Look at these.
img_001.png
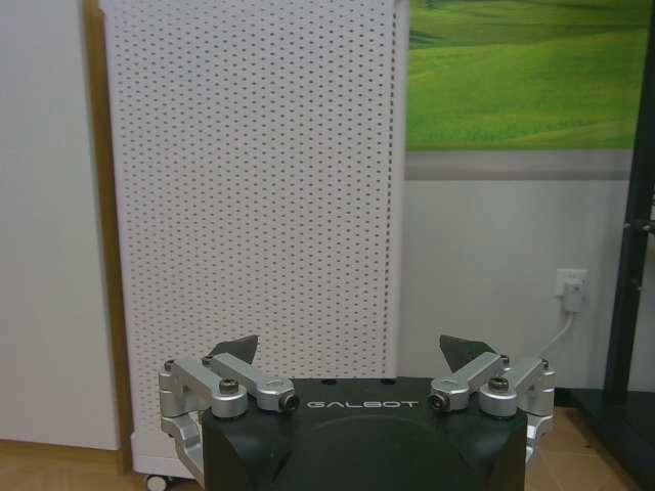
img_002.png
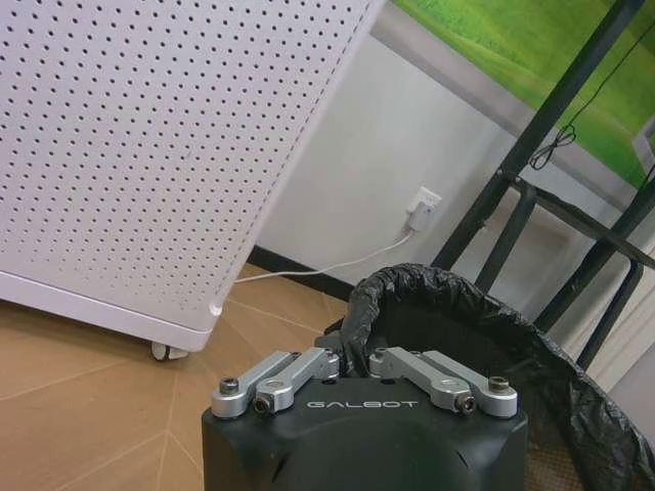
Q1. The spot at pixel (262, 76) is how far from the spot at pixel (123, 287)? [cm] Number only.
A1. 35.2

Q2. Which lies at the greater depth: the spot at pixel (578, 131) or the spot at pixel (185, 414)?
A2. spot at pixel (578, 131)

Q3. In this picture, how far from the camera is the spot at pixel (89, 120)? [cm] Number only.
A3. 47.5

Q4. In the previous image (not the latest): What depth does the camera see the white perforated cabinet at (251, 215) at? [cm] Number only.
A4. 74.7

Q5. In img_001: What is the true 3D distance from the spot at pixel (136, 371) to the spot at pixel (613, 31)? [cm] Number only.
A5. 144.2

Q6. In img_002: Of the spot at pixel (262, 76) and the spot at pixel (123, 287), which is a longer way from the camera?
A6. spot at pixel (123, 287)

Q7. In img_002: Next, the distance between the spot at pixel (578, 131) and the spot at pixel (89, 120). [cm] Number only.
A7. 129.2

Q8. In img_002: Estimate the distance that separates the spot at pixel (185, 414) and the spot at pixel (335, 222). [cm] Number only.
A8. 69.9

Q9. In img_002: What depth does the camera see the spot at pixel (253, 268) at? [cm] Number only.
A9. 114.7

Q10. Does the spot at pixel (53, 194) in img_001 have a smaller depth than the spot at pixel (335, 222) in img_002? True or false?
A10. True.

